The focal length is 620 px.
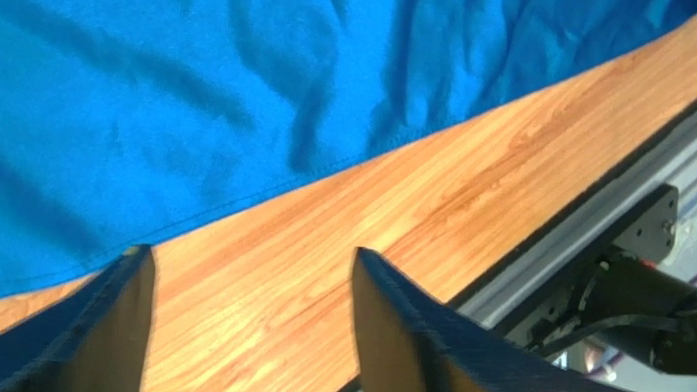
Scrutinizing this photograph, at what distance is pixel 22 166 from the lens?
0.656 feet

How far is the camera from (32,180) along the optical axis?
203 millimetres

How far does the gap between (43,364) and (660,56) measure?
458mm

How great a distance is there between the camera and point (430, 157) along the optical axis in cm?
33.4

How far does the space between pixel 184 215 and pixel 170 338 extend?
0.196 feet

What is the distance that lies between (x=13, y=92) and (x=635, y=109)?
398 mm

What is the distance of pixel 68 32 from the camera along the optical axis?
7.68 inches

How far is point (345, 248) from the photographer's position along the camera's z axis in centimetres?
31.8

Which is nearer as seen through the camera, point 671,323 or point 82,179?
point 82,179

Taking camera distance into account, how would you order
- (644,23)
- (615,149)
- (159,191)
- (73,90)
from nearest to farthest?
(73,90)
(159,191)
(644,23)
(615,149)

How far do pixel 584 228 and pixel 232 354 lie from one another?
0.28 metres

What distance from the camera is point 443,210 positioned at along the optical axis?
0.36 metres

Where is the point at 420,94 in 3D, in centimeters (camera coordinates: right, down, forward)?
(3.4, -5.0, 31.2)

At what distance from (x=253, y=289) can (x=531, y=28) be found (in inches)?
8.02

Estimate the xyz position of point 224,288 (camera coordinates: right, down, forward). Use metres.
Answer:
(-0.057, 0.042, 0.278)

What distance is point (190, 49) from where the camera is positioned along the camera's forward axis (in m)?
0.23

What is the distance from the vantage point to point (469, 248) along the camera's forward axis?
1.271 ft

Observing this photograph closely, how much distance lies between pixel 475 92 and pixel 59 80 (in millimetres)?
215

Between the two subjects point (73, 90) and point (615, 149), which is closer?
point (73, 90)

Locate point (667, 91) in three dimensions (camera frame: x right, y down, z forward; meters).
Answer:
(0.220, -0.073, 0.469)

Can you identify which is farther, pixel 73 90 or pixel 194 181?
pixel 194 181

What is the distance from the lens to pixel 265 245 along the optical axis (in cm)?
28.4

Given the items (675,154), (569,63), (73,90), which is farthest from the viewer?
(675,154)
